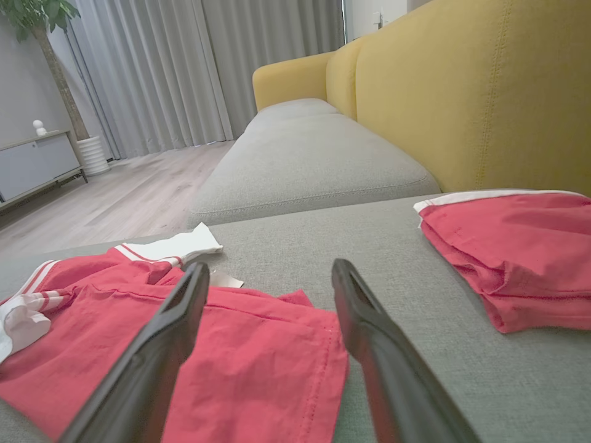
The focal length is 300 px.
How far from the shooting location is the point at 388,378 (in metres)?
0.07

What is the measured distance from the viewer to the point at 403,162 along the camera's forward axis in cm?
70.0

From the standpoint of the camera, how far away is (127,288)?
0.23m

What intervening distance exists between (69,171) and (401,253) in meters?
3.09

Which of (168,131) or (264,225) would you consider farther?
(168,131)

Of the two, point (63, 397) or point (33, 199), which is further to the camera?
point (33, 199)

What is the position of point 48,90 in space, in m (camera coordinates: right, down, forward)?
(-2.413, -1.293, 2.798)

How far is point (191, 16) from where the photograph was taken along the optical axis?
313.3 centimetres

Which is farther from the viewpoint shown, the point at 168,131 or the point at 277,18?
the point at 168,131

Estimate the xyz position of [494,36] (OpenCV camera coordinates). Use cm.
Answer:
(31.1, -29.1, 51.7)

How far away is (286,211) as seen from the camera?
2.070ft

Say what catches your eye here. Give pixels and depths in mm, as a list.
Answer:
- yellow backrest [487, 92]: 541 mm

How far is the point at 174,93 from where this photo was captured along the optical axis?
3.41m

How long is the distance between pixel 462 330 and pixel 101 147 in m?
3.59

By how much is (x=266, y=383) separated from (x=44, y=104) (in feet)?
12.13

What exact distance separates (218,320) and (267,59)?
3.61 m

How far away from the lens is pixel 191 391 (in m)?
0.16

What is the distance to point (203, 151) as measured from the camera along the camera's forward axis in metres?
3.19
